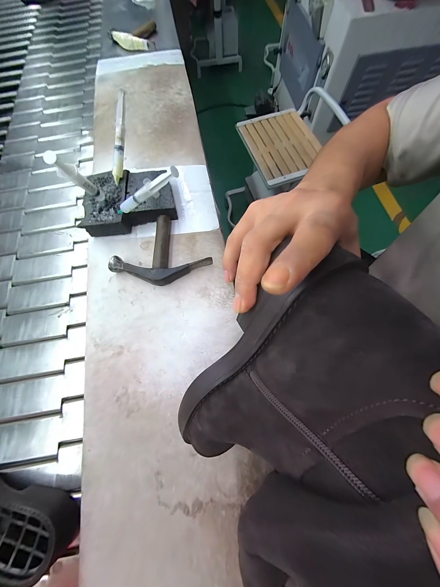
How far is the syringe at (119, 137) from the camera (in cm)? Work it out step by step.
Edge pixels: (122, 89), (116, 185)
Physical size ≈ 17.2 cm
Size in the image = √((122 - 116)² + (185 - 89)²) = 96 px
Focal length ≈ 200 px
Depth = focal length × physical size / size in the image = 200 × 17.2 / 96 = 35.8 cm
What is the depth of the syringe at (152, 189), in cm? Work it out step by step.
Edge pixels: (119, 207), (178, 171)
Physical size ≈ 10.8 cm
Size in the image = √((178 - 119)² + (207 - 171)²) = 69 px
Depth = focal length × physical size / size in the image = 200 × 10.8 / 69 = 31.3 cm
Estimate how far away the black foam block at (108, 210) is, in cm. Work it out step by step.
Edge pixels: (76, 225), (177, 215)
Physical size ≈ 19.4 cm
Size in the image = √((177 - 76)² + (225 - 215)²) = 101 px
Depth = focal length × physical size / size in the image = 200 × 19.4 / 101 = 38.4 cm
